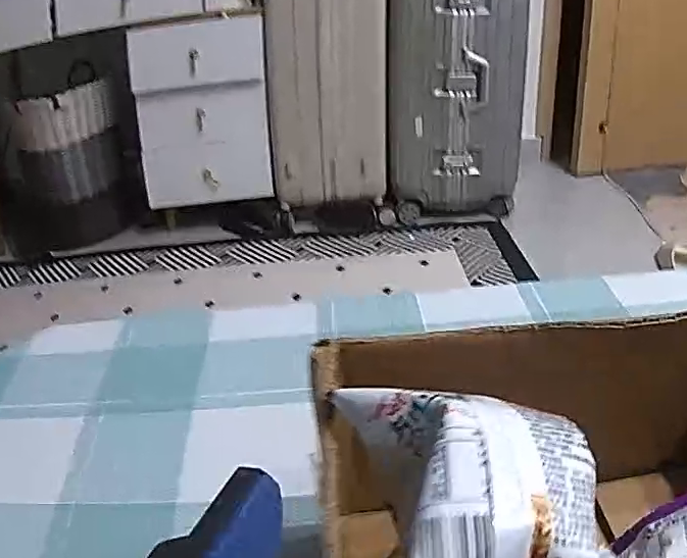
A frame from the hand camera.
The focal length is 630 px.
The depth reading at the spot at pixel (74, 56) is 192 cm.
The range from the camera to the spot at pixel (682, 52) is 228 cm.
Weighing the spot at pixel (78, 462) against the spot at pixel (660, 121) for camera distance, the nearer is the spot at pixel (78, 462).
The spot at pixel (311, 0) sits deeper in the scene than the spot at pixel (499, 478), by 159 cm.
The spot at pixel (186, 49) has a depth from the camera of 181 cm.
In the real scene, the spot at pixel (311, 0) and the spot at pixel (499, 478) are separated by 182 cm, point to point.
